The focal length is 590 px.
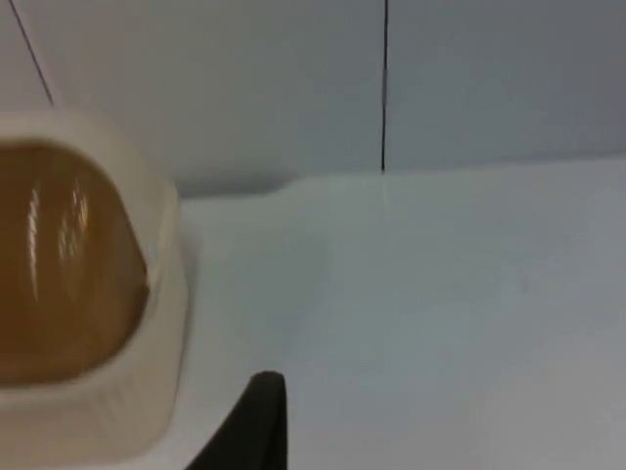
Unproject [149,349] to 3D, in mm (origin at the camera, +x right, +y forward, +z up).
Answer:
(-128, 472, -76)

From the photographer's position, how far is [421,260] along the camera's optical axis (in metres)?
0.663

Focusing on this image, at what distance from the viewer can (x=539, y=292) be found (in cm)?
61.9

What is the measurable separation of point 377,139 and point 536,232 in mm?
225

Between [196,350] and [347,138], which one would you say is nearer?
[196,350]

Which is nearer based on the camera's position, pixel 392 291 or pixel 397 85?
pixel 392 291

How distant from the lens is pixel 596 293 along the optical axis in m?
0.614

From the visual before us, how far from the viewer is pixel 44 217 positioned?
414mm

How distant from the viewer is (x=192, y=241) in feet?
2.347

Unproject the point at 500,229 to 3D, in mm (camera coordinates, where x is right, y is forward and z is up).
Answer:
(216, 688, 26)

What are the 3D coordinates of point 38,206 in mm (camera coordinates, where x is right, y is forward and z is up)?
(-189, 416, 32)

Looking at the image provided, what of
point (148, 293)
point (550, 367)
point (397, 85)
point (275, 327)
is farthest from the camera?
point (397, 85)

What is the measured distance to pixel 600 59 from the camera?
69.0 centimetres

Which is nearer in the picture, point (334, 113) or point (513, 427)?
point (513, 427)

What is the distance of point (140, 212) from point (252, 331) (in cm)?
18.6

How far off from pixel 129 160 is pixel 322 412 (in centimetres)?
27.9

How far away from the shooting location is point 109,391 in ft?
1.487

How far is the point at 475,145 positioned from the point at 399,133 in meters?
0.102

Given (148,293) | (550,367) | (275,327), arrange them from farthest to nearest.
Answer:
(275,327) > (550,367) > (148,293)

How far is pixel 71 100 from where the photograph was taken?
716mm

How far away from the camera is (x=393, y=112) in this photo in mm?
733

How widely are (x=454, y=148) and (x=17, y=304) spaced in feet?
1.834

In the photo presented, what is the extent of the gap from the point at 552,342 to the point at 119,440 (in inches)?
15.95
